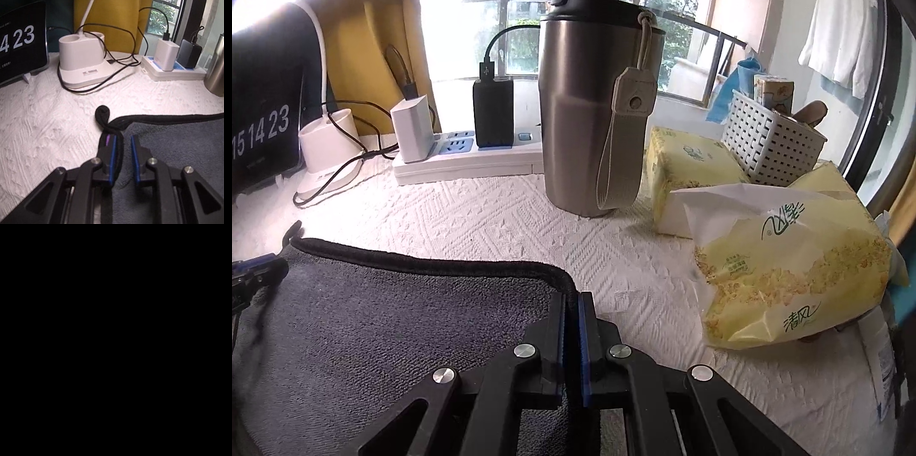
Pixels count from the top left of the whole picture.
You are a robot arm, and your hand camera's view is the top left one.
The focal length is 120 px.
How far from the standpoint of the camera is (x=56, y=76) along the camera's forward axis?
0.688 ft

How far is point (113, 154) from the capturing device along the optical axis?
0.292 feet

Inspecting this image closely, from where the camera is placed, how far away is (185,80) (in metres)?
0.24

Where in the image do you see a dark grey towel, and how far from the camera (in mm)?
(189, 148), 119 mm

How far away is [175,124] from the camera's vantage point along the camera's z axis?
142 mm

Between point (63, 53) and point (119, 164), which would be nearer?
point (119, 164)

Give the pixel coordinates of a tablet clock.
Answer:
(7,48)

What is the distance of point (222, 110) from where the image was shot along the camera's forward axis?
0.18 m

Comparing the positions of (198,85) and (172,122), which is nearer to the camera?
(172,122)

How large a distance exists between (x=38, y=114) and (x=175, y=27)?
0.51 meters

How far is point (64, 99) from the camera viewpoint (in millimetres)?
172

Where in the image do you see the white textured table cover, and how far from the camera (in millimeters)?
(35, 123), 140 millimeters

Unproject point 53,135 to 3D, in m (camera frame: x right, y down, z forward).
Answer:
(-0.073, 0.029, 0.133)

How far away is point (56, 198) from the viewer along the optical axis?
0.148 ft

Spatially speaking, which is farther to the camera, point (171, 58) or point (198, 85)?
point (198, 85)

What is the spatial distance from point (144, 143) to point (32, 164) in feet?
0.44

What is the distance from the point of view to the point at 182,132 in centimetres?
13.5

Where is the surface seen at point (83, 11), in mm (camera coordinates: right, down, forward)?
(-65, -206, 173)

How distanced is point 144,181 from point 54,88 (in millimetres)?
193

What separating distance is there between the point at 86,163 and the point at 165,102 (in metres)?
0.16
